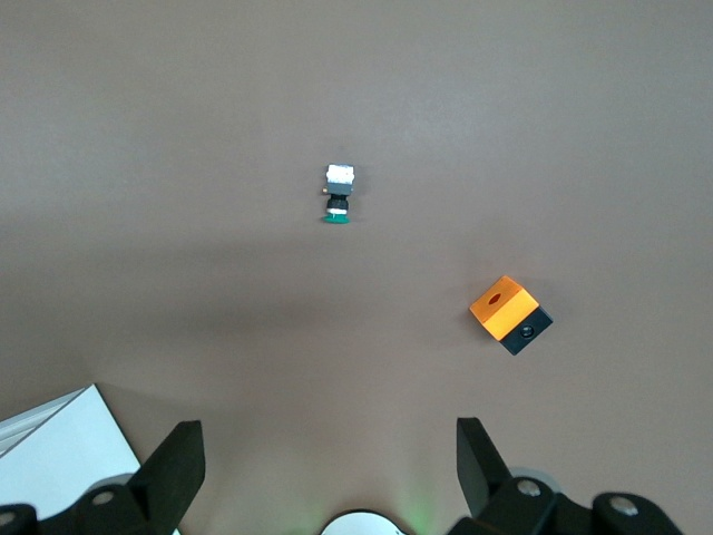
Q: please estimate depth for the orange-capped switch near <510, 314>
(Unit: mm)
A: Close to 568 mm.
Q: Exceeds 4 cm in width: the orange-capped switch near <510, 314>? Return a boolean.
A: true
